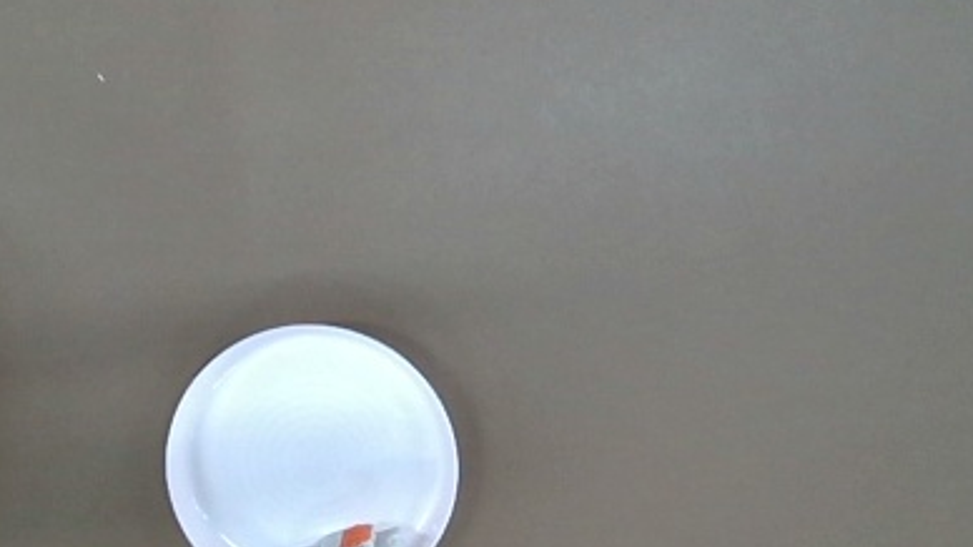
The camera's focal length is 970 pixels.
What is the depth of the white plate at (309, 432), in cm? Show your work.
Real size ≈ 18.2 cm
Opposite edges: (166, 465), (457, 465)
Size in pixels = 457 − 166 = 291 px
Depth = focal length × real size / size in pixels = 970 × 18.2 / 291 = 60.7 cm
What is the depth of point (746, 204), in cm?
60.0
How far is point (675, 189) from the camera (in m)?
0.600
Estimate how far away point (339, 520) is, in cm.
62.5
